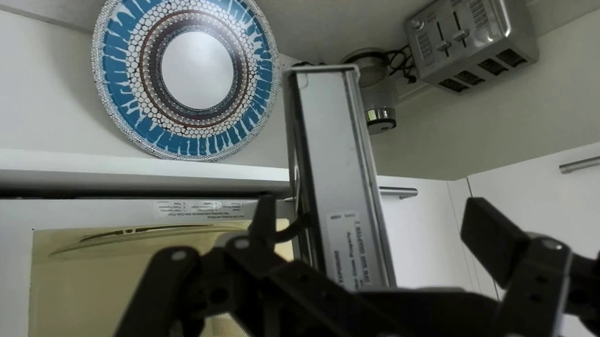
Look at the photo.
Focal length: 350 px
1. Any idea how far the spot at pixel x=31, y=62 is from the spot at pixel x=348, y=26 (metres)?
~0.840 metres
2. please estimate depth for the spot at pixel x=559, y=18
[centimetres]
~97.3 centimetres
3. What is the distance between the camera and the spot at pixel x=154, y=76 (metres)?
~0.783 metres
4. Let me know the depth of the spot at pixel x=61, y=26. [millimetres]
~763 millimetres
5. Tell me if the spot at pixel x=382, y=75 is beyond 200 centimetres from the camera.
no
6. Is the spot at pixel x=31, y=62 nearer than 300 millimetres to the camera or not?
no
